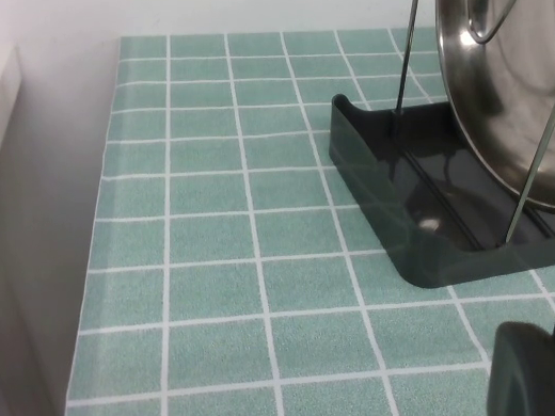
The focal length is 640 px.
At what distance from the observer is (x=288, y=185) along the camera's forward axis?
42.8cm

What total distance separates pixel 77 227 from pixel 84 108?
0.152 m

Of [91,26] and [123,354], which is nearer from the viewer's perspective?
[123,354]

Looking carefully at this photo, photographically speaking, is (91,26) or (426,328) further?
(91,26)

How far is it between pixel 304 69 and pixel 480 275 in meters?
0.269

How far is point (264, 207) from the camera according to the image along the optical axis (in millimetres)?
407

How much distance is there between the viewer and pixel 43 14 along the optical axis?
0.572 metres

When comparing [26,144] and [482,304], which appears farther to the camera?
[26,144]

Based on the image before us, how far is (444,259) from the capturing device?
0.351 m

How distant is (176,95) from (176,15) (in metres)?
0.111

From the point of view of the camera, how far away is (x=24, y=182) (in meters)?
0.675

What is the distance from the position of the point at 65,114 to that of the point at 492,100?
408mm

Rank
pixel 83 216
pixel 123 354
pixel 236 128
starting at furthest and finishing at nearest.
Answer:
pixel 83 216, pixel 236 128, pixel 123 354

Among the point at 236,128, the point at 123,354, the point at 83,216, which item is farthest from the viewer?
the point at 83,216

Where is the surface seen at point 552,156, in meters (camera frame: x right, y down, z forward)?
(0.161, -0.030, 0.376)

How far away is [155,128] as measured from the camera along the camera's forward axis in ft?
1.569

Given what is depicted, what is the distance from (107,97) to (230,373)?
0.398 metres

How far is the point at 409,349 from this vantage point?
1.056 ft

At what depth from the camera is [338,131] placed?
44.7 cm

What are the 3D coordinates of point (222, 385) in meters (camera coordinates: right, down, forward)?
(-0.025, 0.082, 0.300)

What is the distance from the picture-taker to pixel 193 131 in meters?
0.476

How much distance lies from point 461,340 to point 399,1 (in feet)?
1.274

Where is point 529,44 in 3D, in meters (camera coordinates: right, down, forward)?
(0.156, -0.102, 0.398)
